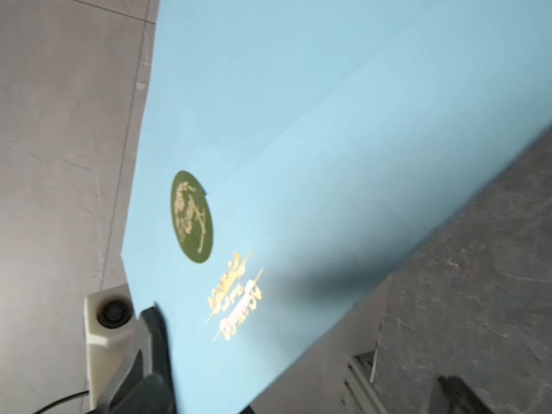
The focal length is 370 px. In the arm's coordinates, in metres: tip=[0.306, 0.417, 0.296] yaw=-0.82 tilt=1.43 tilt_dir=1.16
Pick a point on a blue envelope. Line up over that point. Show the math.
Blue envelope: at (398, 5)
Where the gripper would land: (309, 391)
Gap right in the image: about 0.077 m
Gap up in the image: about 0.032 m
Image right, in the arm's axes = (cos(yaw), sin(yaw)) = (cos(-0.82), sin(-0.82)) = (0.682, -0.731)
Image up, in the arm's axes = (-sin(yaw), cos(yaw)) = (0.731, 0.682)
Move = gap right * image right + gap up * image up = 0.077 * (0.682, -0.731) + 0.032 * (0.731, 0.682) = (0.076, -0.034) m
New position = tip + move = (0.306, 0.417) + (0.076, -0.034) = (0.382, 0.383) m
Distance to move = sqrt(0.076^2 + (-0.034)^2) = 0.083 m
Lined up before moving (within 0.02 m)? 0.083 >= 0.02, so no
